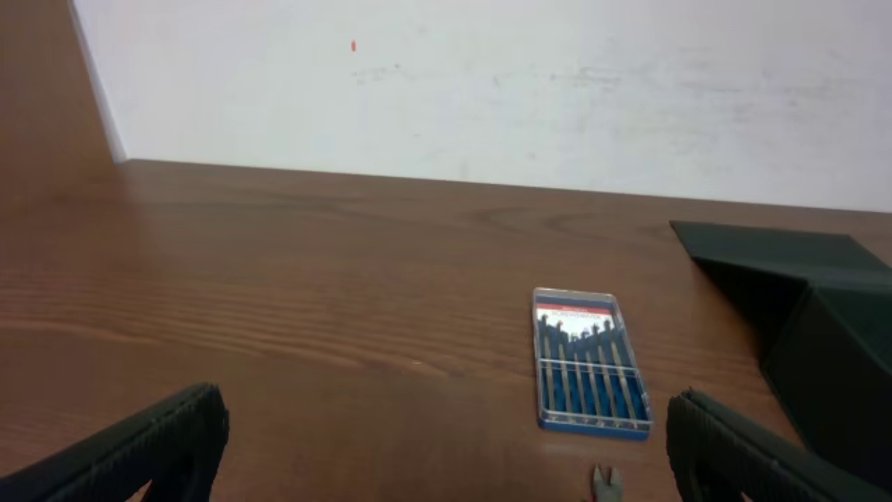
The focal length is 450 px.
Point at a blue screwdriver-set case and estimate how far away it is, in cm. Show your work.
Pixel: (593, 364)
Edge pixels: (535, 366), (634, 361)
Apparent size = √((634 − 535)² + (366 − 361)²) = 99 px
Physical size ≈ 7.1 cm
Distance from the camera = focal length × physical size / apparent size = 450 × 7.1 / 99 = 32.3 cm
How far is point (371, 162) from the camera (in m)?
0.619
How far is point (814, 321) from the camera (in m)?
0.278
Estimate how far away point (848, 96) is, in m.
0.498
